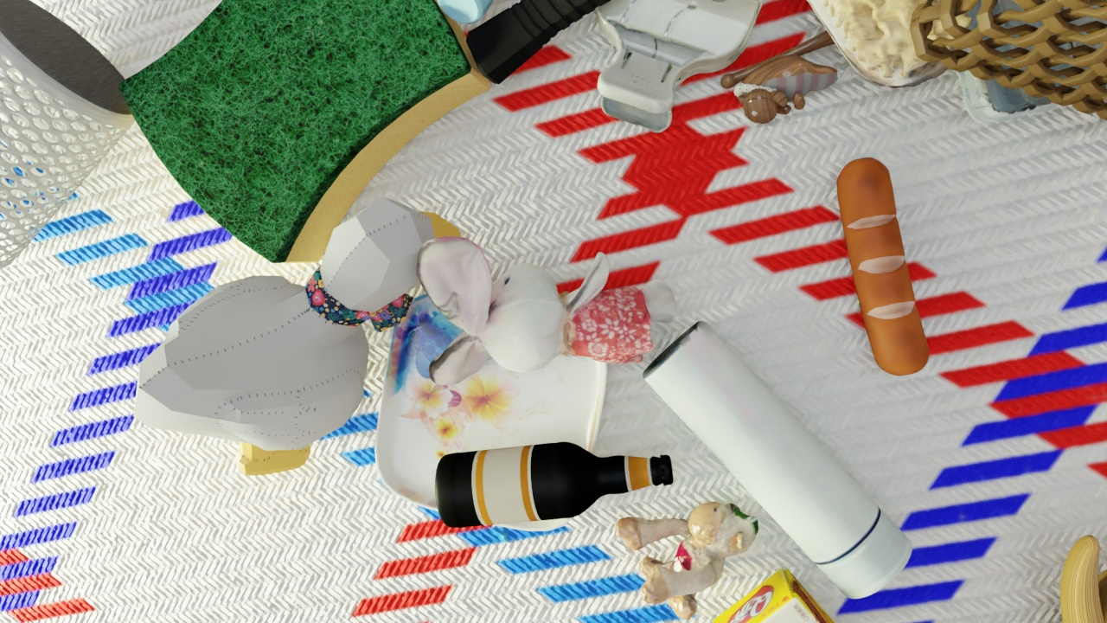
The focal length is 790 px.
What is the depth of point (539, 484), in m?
0.59
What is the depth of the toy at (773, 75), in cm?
59.7
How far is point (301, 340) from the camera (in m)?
0.53
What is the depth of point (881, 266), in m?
0.57
